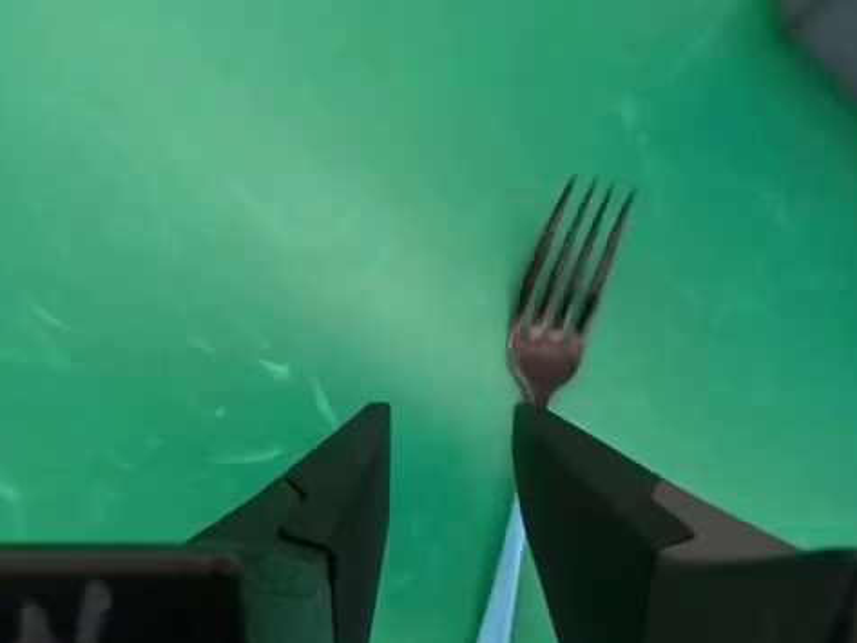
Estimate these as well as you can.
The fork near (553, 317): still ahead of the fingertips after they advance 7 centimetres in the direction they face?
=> No.
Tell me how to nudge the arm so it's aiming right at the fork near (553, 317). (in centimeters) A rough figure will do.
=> Right 3 centimetres, then up 0 centimetres.
